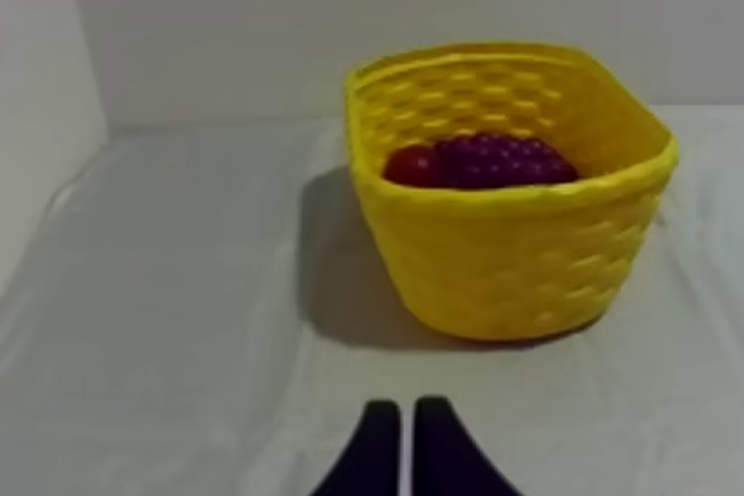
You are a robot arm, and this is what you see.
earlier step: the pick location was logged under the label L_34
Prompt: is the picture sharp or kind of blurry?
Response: kind of blurry

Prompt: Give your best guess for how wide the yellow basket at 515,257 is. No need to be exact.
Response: It's about 7 inches across.

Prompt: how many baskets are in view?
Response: just one

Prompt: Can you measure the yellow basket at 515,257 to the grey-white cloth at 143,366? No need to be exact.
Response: Close to 10 inches.

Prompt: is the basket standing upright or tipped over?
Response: standing upright

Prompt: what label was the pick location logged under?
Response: L_34

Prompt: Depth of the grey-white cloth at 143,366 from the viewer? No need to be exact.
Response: 17 inches, roughly.

